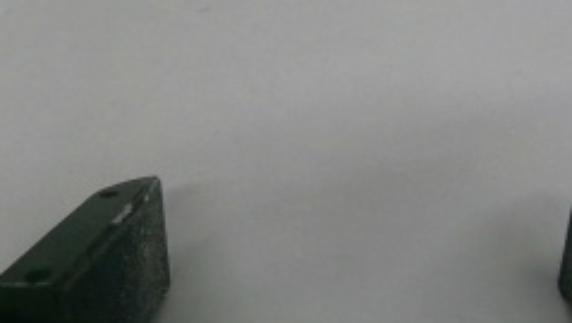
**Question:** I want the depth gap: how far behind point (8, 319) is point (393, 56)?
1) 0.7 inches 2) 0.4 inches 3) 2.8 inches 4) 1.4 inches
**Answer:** 3

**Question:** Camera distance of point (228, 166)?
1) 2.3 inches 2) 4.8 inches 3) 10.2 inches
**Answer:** 2

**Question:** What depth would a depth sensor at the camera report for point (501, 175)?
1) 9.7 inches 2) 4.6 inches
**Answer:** 2

